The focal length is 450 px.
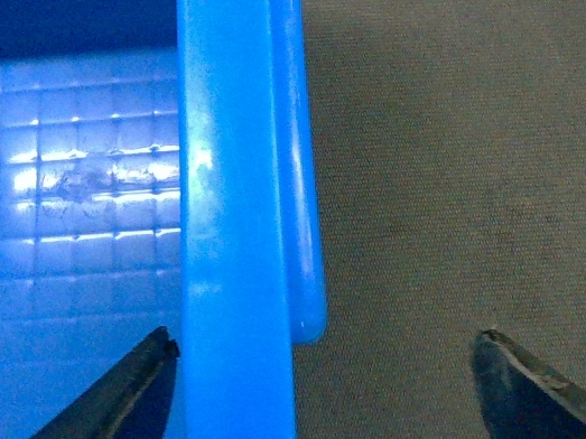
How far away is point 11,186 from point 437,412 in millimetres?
243

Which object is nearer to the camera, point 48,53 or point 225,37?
point 225,37

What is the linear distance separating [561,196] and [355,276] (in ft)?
0.40

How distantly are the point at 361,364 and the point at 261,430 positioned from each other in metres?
0.16

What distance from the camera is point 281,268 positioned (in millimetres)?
69

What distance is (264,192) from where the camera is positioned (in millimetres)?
71

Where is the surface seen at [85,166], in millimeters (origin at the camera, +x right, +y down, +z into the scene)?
(-108, -28, 231)

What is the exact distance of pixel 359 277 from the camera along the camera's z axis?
22.8cm

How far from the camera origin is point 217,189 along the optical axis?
71 millimetres

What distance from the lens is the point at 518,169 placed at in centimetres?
24.7

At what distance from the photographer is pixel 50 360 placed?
20.9cm

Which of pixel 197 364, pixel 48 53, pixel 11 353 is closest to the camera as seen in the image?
pixel 197 364

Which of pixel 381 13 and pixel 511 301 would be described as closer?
pixel 511 301

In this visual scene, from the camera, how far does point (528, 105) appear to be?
0.26m

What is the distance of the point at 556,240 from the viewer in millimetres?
237

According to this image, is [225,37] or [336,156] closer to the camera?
[225,37]

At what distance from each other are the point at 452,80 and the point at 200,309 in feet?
0.78

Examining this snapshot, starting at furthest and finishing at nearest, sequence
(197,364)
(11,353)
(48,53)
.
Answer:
(48,53)
(11,353)
(197,364)

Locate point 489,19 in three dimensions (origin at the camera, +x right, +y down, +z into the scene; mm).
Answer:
(116, -119, 273)

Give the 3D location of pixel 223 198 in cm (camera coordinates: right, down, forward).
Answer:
(-1.1, -0.3, 7.0)

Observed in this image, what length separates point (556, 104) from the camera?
0.847ft

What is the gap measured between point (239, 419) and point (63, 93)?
0.768ft

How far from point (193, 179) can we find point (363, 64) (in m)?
0.22
